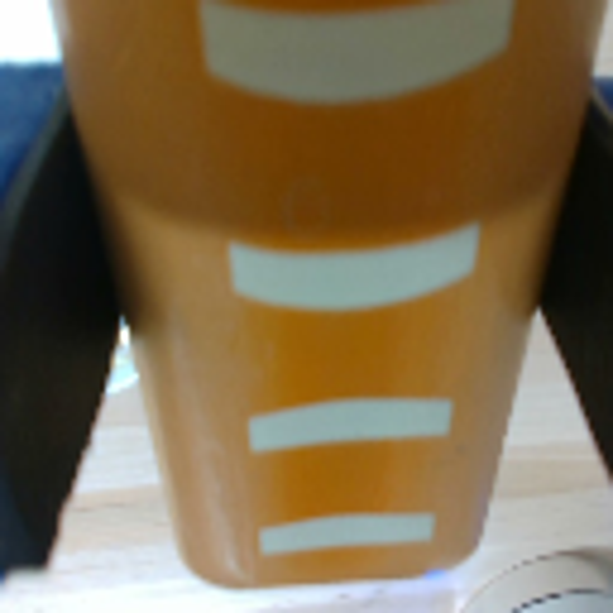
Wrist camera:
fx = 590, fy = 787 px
<question>Give the depth of the surface at (117, 510) relative to the camera. In millimeters, please.</question>
<answer>Along the camera's viewing axis, the surface at (117, 510) is 368 mm out.</answer>
<question>Can you estimate how far the surface at (505, 553) is from the surface at (117, 543)? In millimeters, please.</question>
<answer>As the crow flies, the surface at (117, 543) to the surface at (505, 553) is 256 mm.</answer>
<question>Distance, the surface at (117, 510) to the surface at (117, 462)? In millimeters, please.</question>
<answer>A straight line from the surface at (117, 510) to the surface at (117, 462) would be 33 mm long.</answer>
<question>Give me the range from the camera to the surface at (505, 466). In millimeters, please.</question>
<answer>The camera is separated from the surface at (505, 466) by 367 mm.</answer>
<question>Can you estimate how far the surface at (514, 495) is from the surface at (88, 476)? In millimeters, please.</question>
<answer>The actual distance between the surface at (88, 476) and the surface at (514, 495) is close to 264 mm.</answer>
